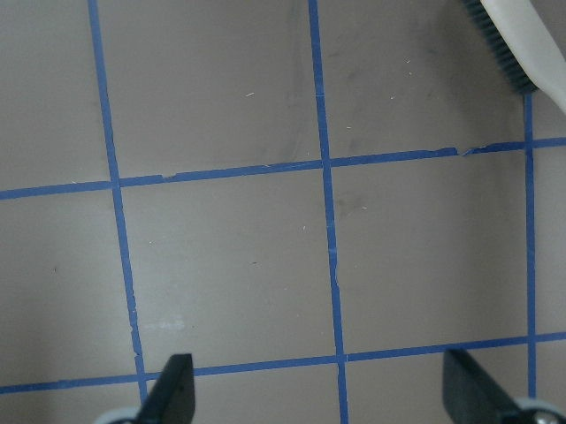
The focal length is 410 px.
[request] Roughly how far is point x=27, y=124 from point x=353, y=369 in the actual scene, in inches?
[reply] Estimated: 18.8 in.
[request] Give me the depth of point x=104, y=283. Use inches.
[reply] 19.2 in, roughly.
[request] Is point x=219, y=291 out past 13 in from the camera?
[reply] yep
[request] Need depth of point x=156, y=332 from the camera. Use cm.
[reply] Estimated at 49.5 cm.
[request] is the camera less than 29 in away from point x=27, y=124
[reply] yep
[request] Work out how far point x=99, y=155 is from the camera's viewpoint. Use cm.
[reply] Around 46.9 cm.
